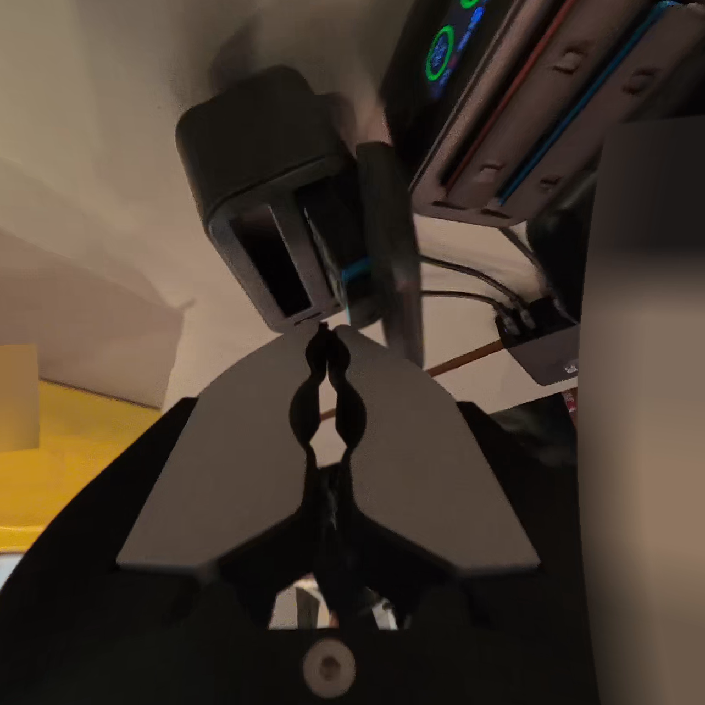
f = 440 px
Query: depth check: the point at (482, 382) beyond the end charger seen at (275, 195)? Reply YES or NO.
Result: YES.
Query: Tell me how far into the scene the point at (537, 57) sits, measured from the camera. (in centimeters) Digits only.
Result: 9.8
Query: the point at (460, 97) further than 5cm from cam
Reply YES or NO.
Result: YES.
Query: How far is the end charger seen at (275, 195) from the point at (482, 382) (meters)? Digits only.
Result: 0.346
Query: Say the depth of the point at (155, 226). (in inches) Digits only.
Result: 7.7
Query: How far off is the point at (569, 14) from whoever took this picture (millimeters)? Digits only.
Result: 92
